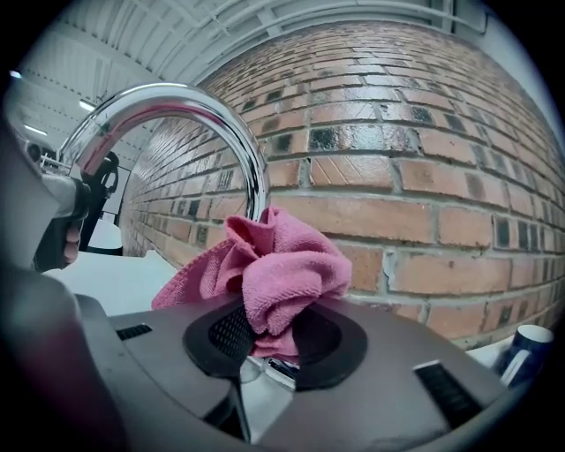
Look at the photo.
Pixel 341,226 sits 6.2 in from the camera.
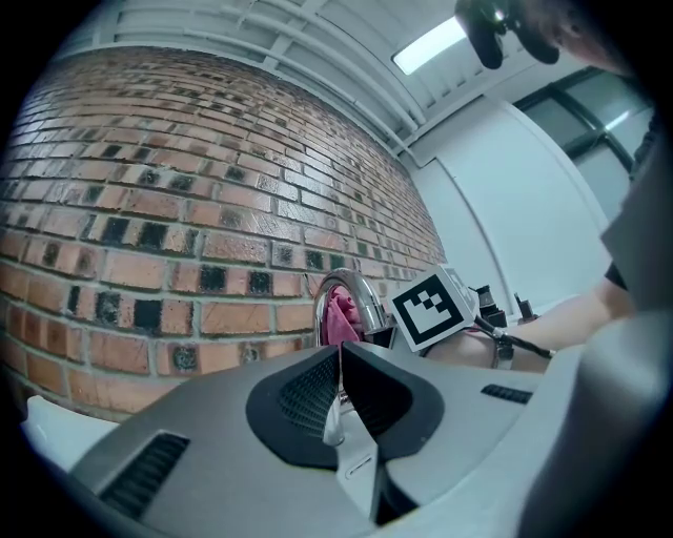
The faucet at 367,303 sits 5.4 in from the camera.
